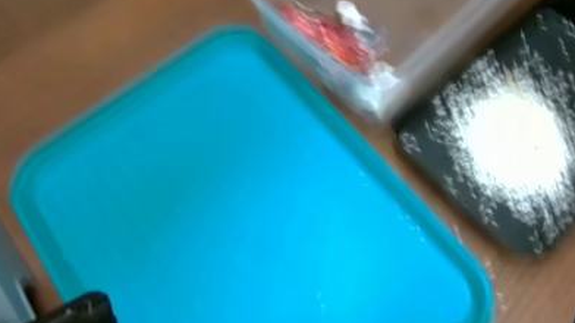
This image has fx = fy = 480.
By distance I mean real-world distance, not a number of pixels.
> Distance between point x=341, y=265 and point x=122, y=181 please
23.5 cm
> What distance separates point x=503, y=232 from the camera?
42.6 cm
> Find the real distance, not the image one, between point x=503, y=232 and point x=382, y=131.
15.4 cm
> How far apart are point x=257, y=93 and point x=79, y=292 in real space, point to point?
25.5 cm
